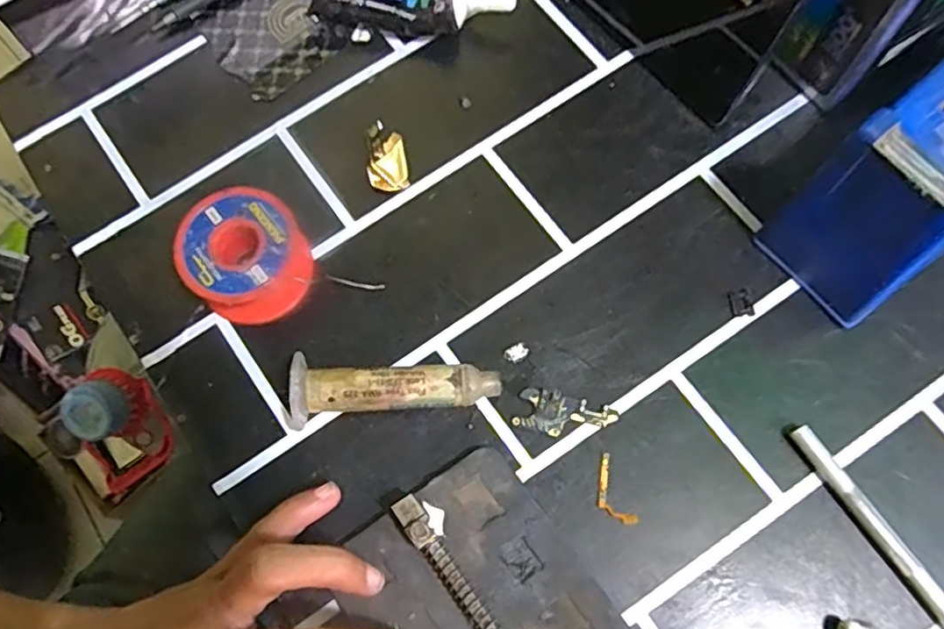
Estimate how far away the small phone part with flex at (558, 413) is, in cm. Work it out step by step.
Endpoints: (519, 393), (615, 421)
Physical span: about 4.3 cm
Span in pixels = sqrt((615 - 519)^2 + (421 - 393)^2) = 100 px
Focal length: about 660 px
Distance from the camera = focal length * physical span / span in pixels = 660 * 4.3 / 100 = 28.4 cm
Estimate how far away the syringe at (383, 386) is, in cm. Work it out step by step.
Endpoints: (289, 390), (502, 390)
Physical span: about 9.1 cm
Span in pixels = 502 - 289 = 213 px
Distance from the camera = focal length * physical span / span in pixels = 660 * 9.1 / 213 = 28.2 cm
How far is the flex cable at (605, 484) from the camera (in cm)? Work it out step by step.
Endpoints: (602, 453), (635, 525)
Physical span: about 3.3 cm
Span in pixels = sqrt((635 - 602)^2 + (525 - 453)^2) = 79 px
Distance from the camera = focal length * physical span / span in pixels = 660 * 3.3 / 79 = 27.6 cm
